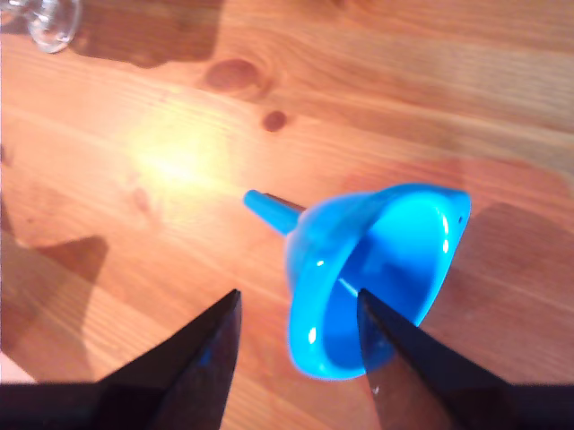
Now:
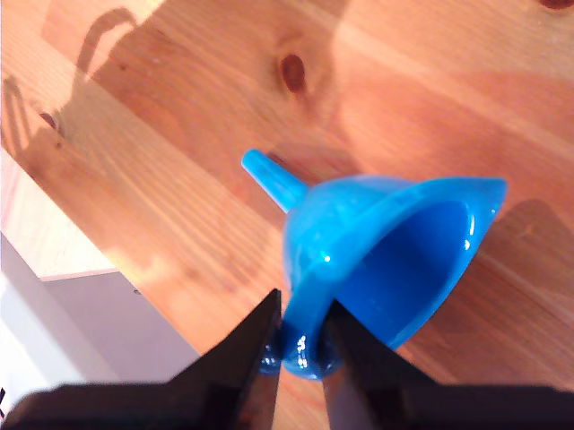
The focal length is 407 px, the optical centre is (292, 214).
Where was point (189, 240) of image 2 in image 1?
[88, 342]
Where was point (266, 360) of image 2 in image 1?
on the gripper
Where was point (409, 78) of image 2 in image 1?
[206, 187]
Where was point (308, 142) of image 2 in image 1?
[156, 244]
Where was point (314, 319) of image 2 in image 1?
moved
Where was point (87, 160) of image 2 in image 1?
[9, 297]
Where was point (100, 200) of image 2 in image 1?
[21, 327]
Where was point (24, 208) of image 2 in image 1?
out of view
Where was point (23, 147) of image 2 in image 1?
out of view
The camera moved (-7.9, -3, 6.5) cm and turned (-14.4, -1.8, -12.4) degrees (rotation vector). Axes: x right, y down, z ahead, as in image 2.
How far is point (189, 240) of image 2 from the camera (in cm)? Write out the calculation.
Match in image 1: (88, 342)
Lens distortion: small
Corrected for the turn = (88, 342) rotated by (14.4, 1.8, 12.4) degrees = (99, 193)
Shift in x = 99 - 189 = -90 px
Pixels from centre = 99 - 292 = -193 px
Depth = (focal length × move right - pixels from centre × move ahead) / shift = (407 × (-7.9) - (-193) × 6.5) / (-90) = (-3215.3 - (-1254.5)) / (-90) = -1960.8 / (-90) = 21.8 cm
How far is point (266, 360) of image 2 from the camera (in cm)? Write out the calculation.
Match in image 1: it moves with the camera, so can't triangulate
Estimated depth ≈ 9.8 cm
